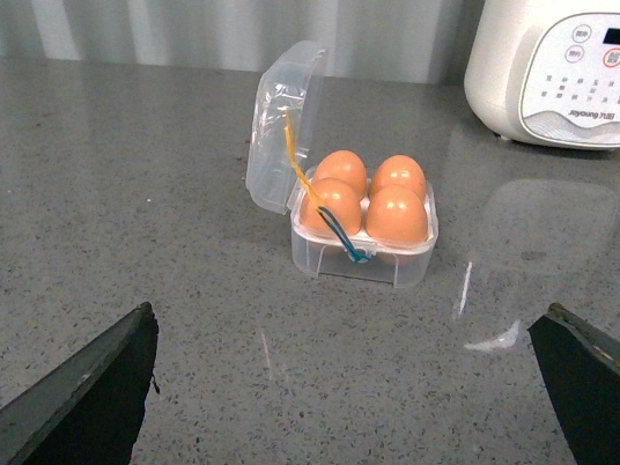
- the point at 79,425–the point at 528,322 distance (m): 0.28
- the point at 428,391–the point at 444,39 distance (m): 0.61
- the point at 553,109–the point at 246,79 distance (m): 0.43
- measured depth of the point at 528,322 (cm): 29
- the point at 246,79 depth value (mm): 708
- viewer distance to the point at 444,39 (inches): 28
